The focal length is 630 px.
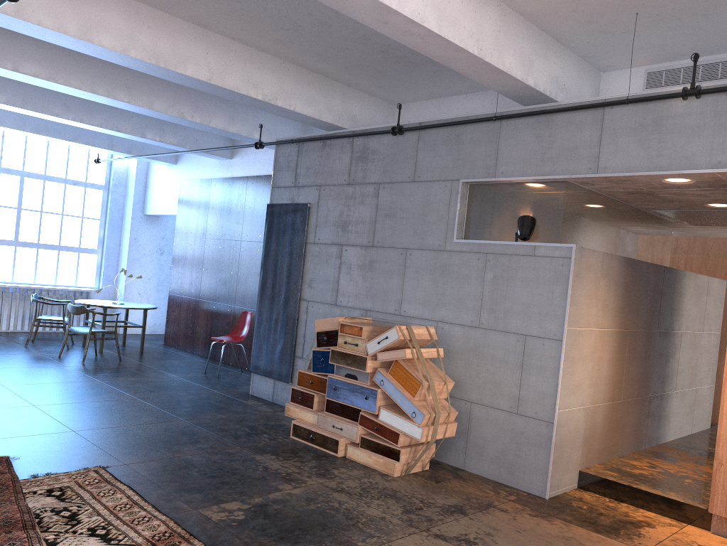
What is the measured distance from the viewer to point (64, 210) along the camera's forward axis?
12.4 meters

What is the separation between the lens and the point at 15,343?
34.1ft

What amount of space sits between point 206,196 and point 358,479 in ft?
24.6

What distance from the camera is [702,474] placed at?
5962 millimetres

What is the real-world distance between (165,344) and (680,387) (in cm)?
897

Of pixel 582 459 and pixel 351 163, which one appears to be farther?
pixel 351 163

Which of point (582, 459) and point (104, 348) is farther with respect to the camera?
point (104, 348)

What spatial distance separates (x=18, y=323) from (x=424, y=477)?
9547 millimetres

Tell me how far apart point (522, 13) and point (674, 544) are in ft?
13.9

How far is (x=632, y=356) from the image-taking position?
632 centimetres

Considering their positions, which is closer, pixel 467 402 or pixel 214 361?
pixel 467 402

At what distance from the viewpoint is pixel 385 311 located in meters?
6.68

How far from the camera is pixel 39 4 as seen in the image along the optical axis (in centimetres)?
516

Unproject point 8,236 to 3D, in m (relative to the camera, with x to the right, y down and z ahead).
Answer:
(-7.15, -0.94, 11.76)

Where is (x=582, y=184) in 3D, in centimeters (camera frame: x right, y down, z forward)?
(172, -91, 561)

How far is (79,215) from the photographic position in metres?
12.6

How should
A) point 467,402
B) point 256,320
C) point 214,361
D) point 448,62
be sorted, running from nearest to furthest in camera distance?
point 448,62 → point 467,402 → point 256,320 → point 214,361

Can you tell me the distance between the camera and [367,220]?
6.97 metres

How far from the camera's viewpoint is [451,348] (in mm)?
6059

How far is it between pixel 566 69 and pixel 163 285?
405 inches

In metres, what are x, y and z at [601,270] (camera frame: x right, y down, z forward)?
(1.90, -0.15, 5.66)

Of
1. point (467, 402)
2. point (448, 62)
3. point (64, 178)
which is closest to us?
point (448, 62)

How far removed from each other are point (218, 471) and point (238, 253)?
5.87 metres
